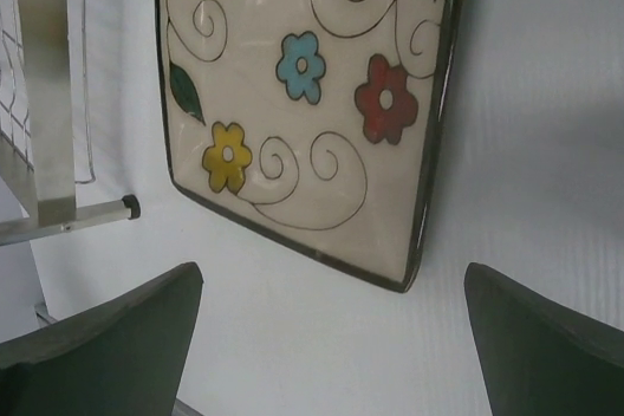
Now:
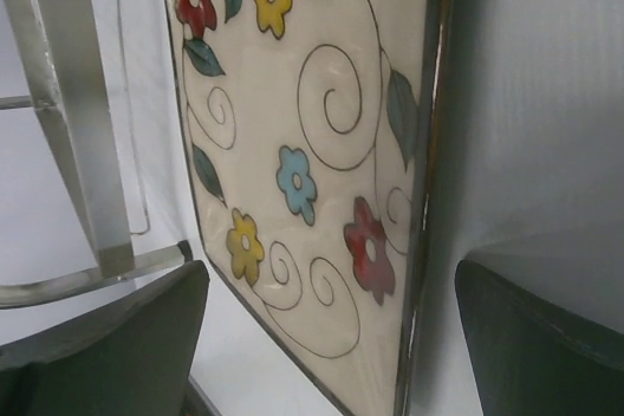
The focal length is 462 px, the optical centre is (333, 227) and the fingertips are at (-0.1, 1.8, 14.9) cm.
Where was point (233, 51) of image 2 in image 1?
out of view
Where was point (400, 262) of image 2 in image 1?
[424, 87]
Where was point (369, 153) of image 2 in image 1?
[389, 8]
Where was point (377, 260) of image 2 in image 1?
[394, 104]
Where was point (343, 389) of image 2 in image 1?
[347, 250]
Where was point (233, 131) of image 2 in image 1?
[223, 40]
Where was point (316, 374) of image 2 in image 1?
[316, 247]
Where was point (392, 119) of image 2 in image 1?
out of view
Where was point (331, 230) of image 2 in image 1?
[339, 99]
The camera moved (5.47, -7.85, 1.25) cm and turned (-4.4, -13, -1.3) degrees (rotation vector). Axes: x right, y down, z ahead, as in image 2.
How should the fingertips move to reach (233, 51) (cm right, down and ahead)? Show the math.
Same point in image 1: out of view, so can't triangulate
Depth: about 23.2 cm
Right of the camera = (x - centre x) * depth / focal length = (233 - 333) * 23.2 / 462 = -5.0 cm
Down from the camera = (y - centre y) * depth / focal length = (51 - 227) * 23.2 / 462 = -8.8 cm
Offset = (right, down, depth) - fingertips = (-5.0, -8.8, 23.2) - (-0.1, 1.8, 14.9) = (-4.9, -10.6, 8.3) cm
If I closed now, would that point be between the fingertips? no
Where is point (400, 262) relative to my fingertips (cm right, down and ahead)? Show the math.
Same point in image 1: (424, 87)
Lens distortion: small
With the camera's turn undone = (424, 87) rotated by (4.4, 13, 1.3) degrees = (549, 38)
Parallax in y = 38 - 262 = -224 px
Pixels from centre = 38 - 227 = -189 px
Depth = (focal length * move down - pixels from centre * move ahead) / parallax = (462 * (-7.85) - (-189) * 1.25) / (-224) = (-3626.7 - (-236.25)) / (-224) = -3390.45 / (-224) = 15.1 cm
Right of the camera = (x - centre x) * depth / focal length = (400 - 333) * 15.1 / 462 = 2.2 cm
Down from the camera = (y - centre y) * depth / focal length = (262 - 227) * 15.1 / 462 = 1.1 cm
Offset = (right, down, depth) - fingertips = (2.2, 1.1, 15.1) - (-0.1, 1.8, 14.9) = (2.3, -0.7, 0.2) cm
If I closed now, would that point be between the fingertips? maybe
